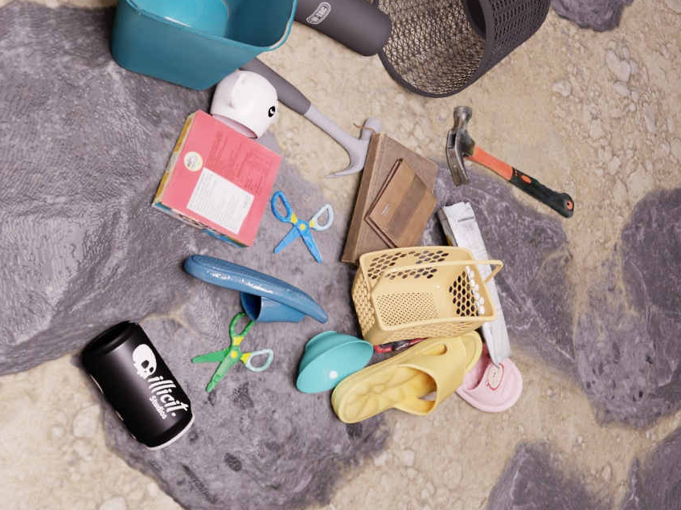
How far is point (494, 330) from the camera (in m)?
1.185
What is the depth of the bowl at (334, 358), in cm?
106.1
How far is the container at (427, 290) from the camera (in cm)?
105.5
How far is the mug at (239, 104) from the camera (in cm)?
99.8
